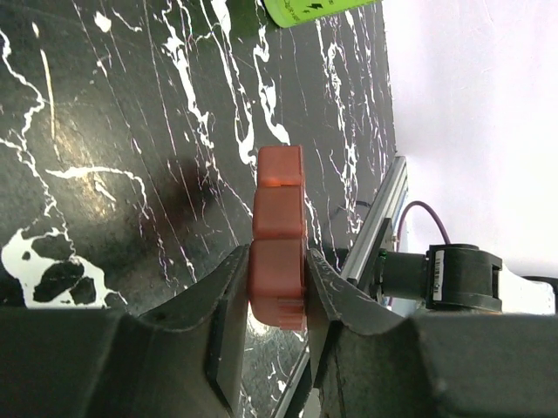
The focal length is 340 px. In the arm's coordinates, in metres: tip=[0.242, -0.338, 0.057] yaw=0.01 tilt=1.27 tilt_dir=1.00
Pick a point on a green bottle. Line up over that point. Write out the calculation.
Green bottle: at (289, 13)
Where the gripper would land: (193, 251)
Error right in the image ≈ 0.062 m
Error up in the image ≈ 0.156 m
Image right, in the arm's axes = (cos(yaw), sin(yaw)) = (cos(0.01), sin(0.01)) = (1.000, 0.010)
Image up, in the arm's axes = (-sin(yaw), cos(yaw)) = (-0.010, 1.000)
Move = error right · image right + error up · image up = 0.062 · (1.000, 0.010) + 0.156 · (-0.010, 1.000) = (0.060, 0.157) m
Goal = tip + move = (0.242, -0.338) + (0.060, 0.157) = (0.302, -0.181) m
Length of the move = √(0.060² + 0.157²) = 0.168 m
Lined up before moving (within 0.02 m)? 0.168 ≥ 0.02, so no
